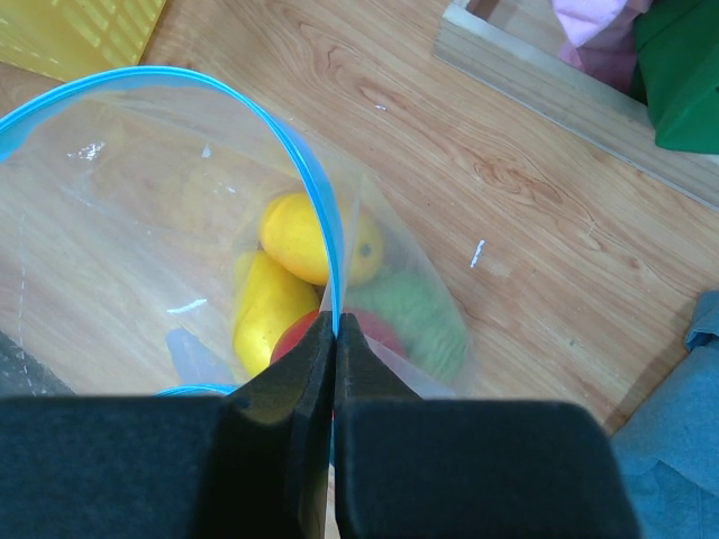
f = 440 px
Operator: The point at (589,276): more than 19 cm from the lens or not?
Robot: yes
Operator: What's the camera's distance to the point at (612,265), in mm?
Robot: about 369 mm
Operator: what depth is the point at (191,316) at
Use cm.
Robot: about 36.1 cm
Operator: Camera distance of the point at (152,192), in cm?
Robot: about 37.3 cm
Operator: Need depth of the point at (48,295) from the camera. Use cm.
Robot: about 36.4 cm
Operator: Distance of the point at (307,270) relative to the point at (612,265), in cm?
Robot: about 26.3 cm
